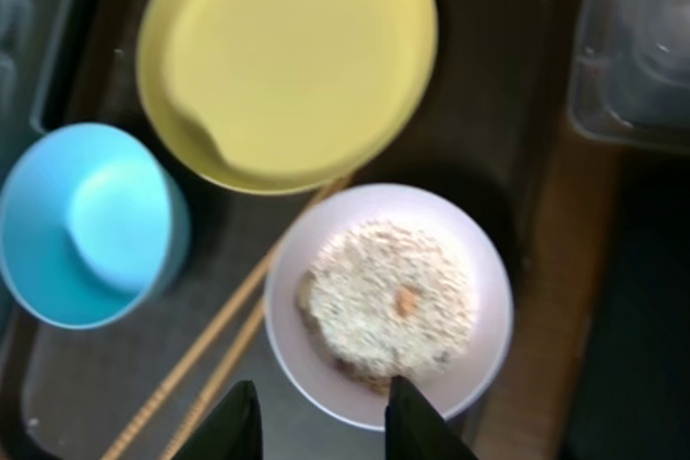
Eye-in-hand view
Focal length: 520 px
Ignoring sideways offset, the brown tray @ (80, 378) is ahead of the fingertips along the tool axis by 7.9 inches.
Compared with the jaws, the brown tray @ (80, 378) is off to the left.
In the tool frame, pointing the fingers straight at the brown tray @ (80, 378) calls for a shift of 6.2 inches to the left and 6.3 inches down.
